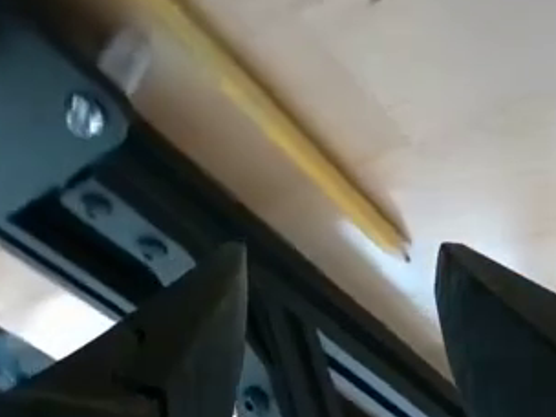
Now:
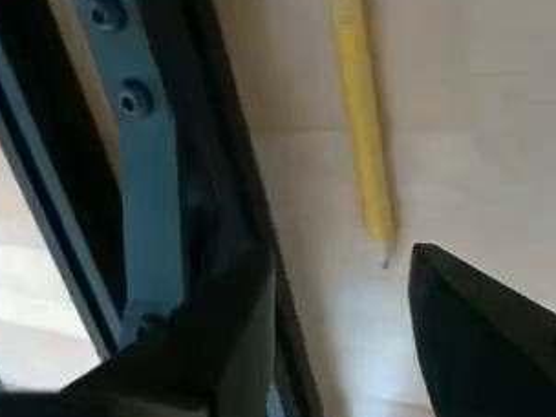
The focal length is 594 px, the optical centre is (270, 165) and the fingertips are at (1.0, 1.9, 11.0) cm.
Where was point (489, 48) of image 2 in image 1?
[385, 85]
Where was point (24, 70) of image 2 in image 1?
[75, 253]
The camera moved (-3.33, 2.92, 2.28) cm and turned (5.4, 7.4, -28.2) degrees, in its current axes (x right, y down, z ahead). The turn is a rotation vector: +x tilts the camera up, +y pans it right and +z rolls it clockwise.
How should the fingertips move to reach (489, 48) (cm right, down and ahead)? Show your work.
Match in image 1: (385, 85)
Lens distortion: small
Without the rotation = (385, 85) rotated by (-5.4, -7.4, 28.2) degrees = (320, 184)
Parallax in x = 320 - 489 = -169 px
Pixels from centre = 320 - 270 = 50 px
Depth = (focal length · move right - pixels from centre · move ahead) / parallax = (594 · (-3.33) - 50 · 2.28) / (-169) = (-1978.02 - 114) / (-169) = -2092.02 / (-169) = 12.4 cm
Right of the camera = (x - centre x) · depth / focal length = (489 - 270) · 12.4 / 594 = 4.6 cm
Down from the camera = (y - centre y) · depth / focal length = (48 - 165) · 12.4 / 594 = -2.4 cm
Offset = (right, down, depth) - fingertips = (4.6, -2.4, 12.4) - (1.0, 1.9, 11.0) = (3.6, -4.3, 1.4) cm
Would the fingertips close on that exact spot? no
